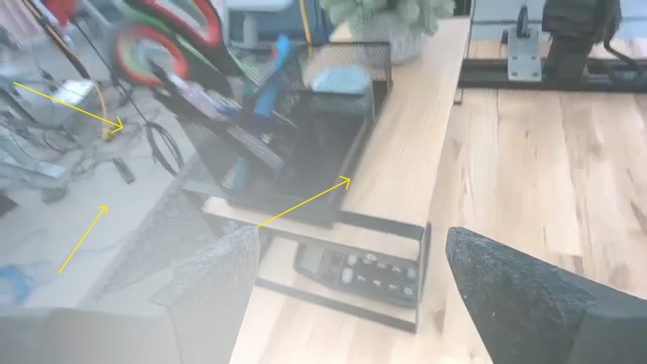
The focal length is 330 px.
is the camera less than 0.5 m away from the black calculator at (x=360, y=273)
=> yes
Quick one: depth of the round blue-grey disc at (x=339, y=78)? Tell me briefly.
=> 0.336 m.
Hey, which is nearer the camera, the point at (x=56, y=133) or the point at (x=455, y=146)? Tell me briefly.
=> Going with the point at (x=455, y=146).
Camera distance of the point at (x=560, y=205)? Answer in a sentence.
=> Its depth is about 0.403 m.
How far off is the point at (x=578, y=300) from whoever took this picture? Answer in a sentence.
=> It's about 0.060 m away.
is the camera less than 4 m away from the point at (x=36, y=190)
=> yes
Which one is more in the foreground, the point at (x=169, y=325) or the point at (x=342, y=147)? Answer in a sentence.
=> That would be the point at (x=169, y=325).
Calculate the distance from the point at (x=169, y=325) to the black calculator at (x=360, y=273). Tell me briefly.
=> Estimated: 0.319 m.
